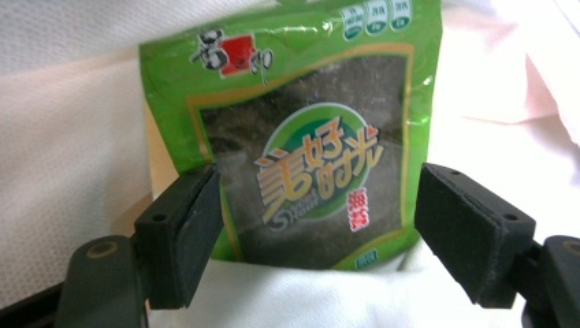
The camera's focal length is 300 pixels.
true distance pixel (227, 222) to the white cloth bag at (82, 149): 57 mm
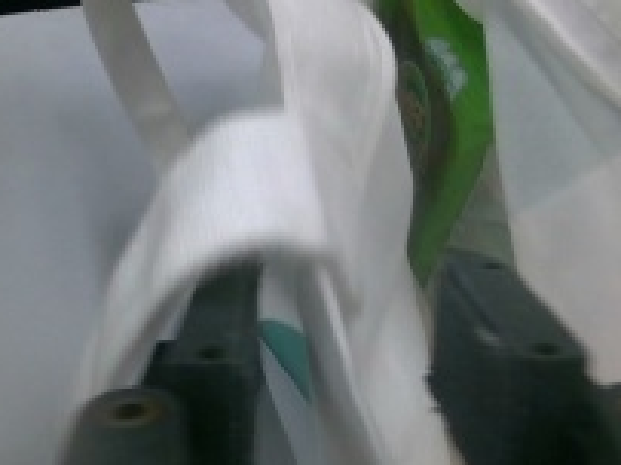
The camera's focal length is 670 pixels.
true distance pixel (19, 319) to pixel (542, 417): 271 mm
